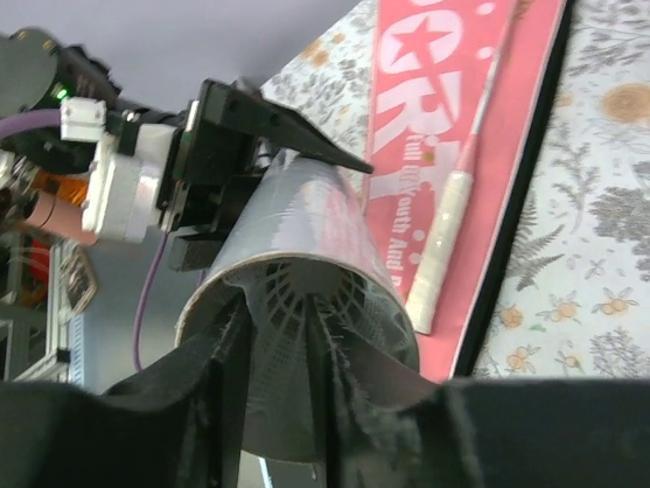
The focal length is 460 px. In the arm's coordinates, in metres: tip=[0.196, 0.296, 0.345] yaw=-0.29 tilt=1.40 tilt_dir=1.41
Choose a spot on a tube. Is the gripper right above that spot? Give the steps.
Tube: at (2, 129)
Where the gripper would land: (507, 411)
Offset right in the picture ≈ -0.116 m
Offset up in the picture ≈ 0.095 m
Picture right, in the arm's axes = (cos(yaw), sin(yaw)) = (cos(-0.29), sin(-0.29)) = (0.958, -0.286)
Picture up, in the arm's axes = (-sin(yaw), cos(yaw)) = (0.286, 0.958)
Move = offset right × picture right + offset up × picture up = -0.116 × (0.958, -0.286) + 0.095 × (0.286, 0.958) = (-0.084, 0.124) m
Target = tip + move = (0.196, 0.296) + (-0.084, 0.124) = (0.112, 0.420) m
Distance to move = √((-0.084)² + 0.124²) = 0.150 m
Lined up (within 0.02 m)? 0.150 ≥ 0.02, so no
